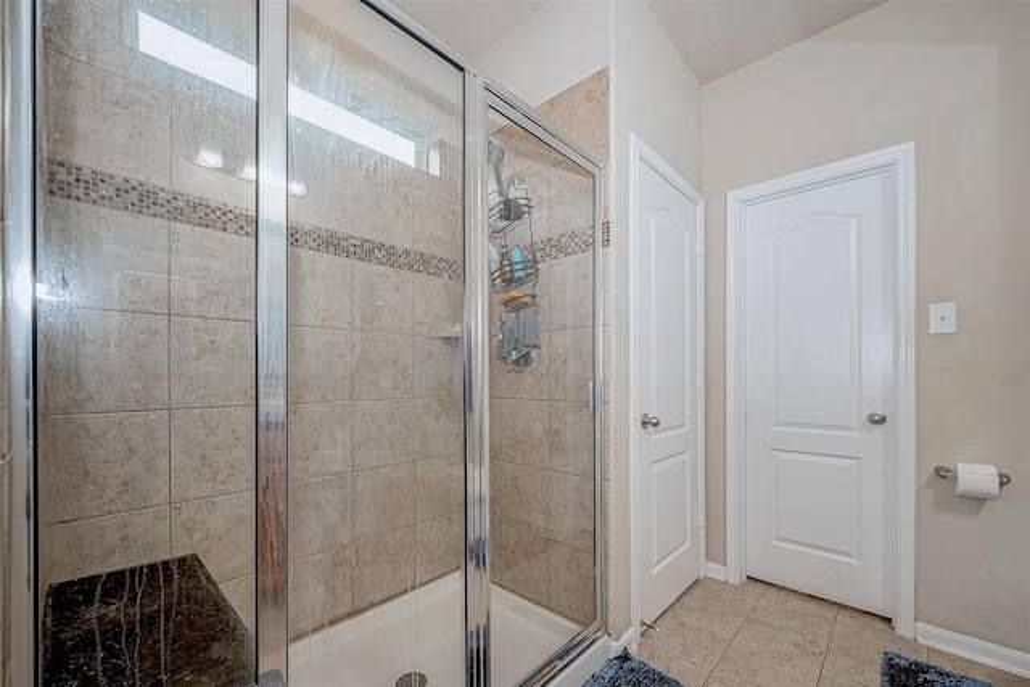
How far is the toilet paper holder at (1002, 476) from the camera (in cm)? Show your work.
Endpoints: (933, 469), (1011, 481)
Actual span: about 32.0 cm
Span in the image = sqrt((1011 - 933)^2 + (481 - 469)^2) = 79 px
Focal length: about 440 px
Distance = focal length * actual span / span in the image = 440 * 32.0 / 79 = 178.2 cm
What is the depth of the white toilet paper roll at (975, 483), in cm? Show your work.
Endpoints: (955, 480), (1000, 480)
Actual span: about 17.1 cm
Span in the image = 1000 - 955 = 45 px
Distance = focal length * actual span / span in the image = 440 * 17.1 / 45 = 167.2 cm
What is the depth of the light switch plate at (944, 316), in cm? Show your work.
Endpoints: (942, 302), (942, 334)
Actual span: about 13.0 cm
Span in the image = 334 - 302 = 32 px
Distance = focal length * actual span / span in the image = 440 * 13.0 / 32 = 178.8 cm
